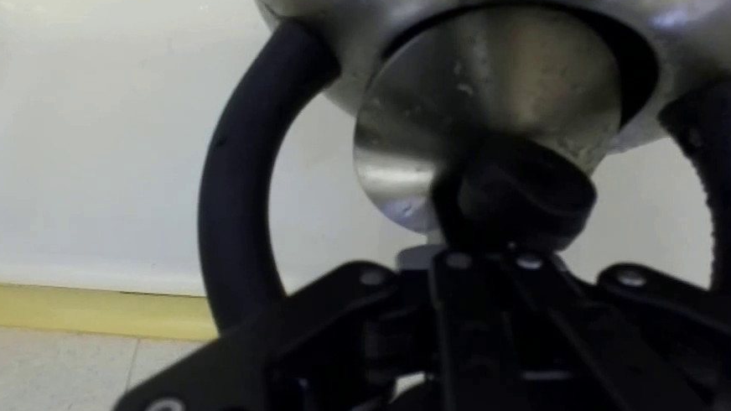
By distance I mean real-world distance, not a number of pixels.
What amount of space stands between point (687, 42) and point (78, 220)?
12.04 inches

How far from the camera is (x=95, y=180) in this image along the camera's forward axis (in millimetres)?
336

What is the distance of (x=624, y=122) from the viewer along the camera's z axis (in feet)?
0.514

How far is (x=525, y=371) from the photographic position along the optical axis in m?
0.106

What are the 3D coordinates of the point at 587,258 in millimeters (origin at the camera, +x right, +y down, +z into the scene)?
(102, 24, 289)

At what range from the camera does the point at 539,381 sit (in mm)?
99

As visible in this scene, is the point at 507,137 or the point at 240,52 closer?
the point at 507,137

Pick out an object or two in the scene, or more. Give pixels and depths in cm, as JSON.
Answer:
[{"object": "lid", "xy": [464, 90], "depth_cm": 13.3}]

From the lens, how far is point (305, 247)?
31.0 centimetres

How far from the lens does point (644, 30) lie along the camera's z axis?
12.6cm

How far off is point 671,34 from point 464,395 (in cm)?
9.0

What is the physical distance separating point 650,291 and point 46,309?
33.4cm

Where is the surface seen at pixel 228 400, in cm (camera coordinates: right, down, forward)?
(-2.0, 2.8, 8.9)

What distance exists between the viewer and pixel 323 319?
0.107m

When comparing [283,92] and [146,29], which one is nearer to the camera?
[283,92]

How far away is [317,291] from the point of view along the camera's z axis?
116mm

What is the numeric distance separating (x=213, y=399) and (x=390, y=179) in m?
0.076

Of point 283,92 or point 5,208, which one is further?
point 5,208
